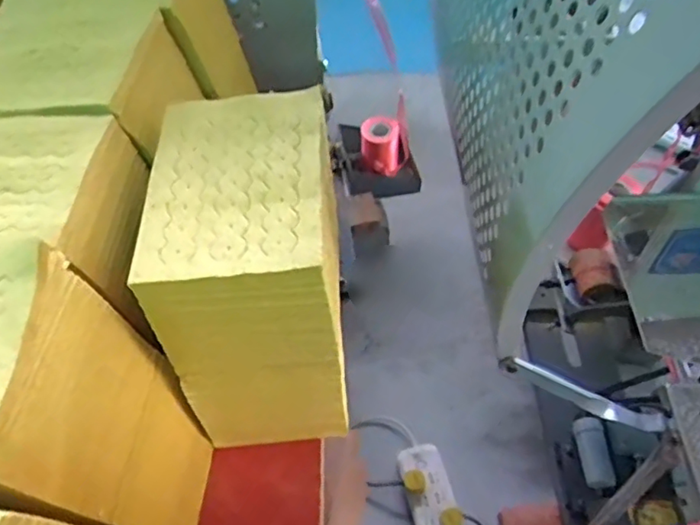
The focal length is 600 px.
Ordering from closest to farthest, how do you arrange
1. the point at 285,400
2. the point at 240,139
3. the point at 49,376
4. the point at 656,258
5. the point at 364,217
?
the point at 49,376, the point at 240,139, the point at 285,400, the point at 656,258, the point at 364,217

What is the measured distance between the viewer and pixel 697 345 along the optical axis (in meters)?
1.465

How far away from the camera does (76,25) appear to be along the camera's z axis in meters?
0.468

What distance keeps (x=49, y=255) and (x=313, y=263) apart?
0.149 meters

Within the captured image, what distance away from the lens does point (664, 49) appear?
1.016 feet

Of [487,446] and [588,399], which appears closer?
[588,399]

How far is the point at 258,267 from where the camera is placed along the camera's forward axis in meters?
0.350

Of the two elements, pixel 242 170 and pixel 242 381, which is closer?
pixel 242 170

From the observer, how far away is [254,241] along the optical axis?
363mm

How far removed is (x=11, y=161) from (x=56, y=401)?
17.0 cm

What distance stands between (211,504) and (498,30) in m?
0.464

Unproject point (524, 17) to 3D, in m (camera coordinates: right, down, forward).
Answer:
(0.132, -0.186, 0.453)

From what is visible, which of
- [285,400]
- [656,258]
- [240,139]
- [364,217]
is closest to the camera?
[240,139]

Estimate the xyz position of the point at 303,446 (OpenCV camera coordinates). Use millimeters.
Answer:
(-39, 155, 502)

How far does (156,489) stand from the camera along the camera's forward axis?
43.3 cm

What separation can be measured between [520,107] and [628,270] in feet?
2.234

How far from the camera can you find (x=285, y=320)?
388mm

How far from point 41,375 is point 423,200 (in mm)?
1392

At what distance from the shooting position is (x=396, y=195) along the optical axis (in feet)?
5.374

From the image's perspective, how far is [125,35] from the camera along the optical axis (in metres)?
0.445

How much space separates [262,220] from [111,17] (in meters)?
0.224

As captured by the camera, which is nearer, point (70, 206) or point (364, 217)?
point (70, 206)

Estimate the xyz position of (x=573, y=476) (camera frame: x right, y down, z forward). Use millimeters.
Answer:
(425, 406, 1132)
